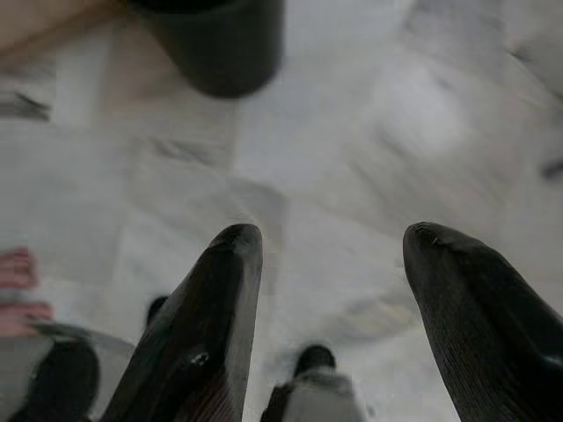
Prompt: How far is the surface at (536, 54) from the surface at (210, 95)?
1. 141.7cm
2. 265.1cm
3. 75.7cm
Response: 3

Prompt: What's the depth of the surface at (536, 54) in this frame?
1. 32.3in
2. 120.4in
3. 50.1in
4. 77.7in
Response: 1

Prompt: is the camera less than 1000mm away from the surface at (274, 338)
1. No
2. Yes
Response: 2

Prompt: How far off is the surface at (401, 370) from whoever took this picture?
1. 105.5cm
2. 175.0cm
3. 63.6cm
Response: 3

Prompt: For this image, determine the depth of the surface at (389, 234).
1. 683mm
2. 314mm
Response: 1

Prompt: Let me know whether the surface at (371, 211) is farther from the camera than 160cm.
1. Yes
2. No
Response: 2

